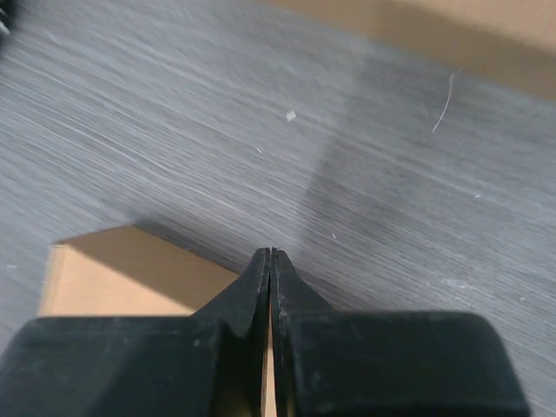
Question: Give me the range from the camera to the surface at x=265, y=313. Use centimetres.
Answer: 8.4 cm

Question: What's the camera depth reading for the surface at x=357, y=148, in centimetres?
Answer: 19.5 cm

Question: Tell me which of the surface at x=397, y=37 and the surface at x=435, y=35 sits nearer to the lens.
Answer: the surface at x=435, y=35

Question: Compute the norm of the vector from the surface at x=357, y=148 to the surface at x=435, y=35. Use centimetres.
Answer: 6.8 cm

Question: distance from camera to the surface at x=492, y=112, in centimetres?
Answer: 17.4 cm

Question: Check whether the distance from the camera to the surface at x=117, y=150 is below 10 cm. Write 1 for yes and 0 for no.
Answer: 0

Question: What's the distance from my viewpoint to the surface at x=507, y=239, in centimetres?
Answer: 18.0 cm

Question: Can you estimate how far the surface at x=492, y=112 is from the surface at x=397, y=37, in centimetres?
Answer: 6.2 cm

